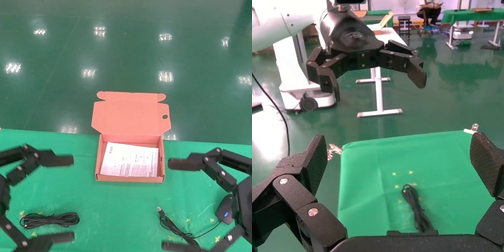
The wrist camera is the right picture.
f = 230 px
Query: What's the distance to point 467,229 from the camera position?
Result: The camera sees point 467,229 at a depth of 0.565 meters.
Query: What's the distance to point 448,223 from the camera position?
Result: The camera sees point 448,223 at a depth of 0.578 meters.
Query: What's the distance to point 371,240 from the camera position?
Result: The camera sees point 371,240 at a depth of 0.071 meters.
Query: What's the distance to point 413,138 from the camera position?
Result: The camera sees point 413,138 at a depth of 0.837 meters.
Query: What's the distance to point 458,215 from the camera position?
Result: The camera sees point 458,215 at a depth of 0.595 meters.
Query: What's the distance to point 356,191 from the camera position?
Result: The camera sees point 356,191 at a depth of 0.656 meters.
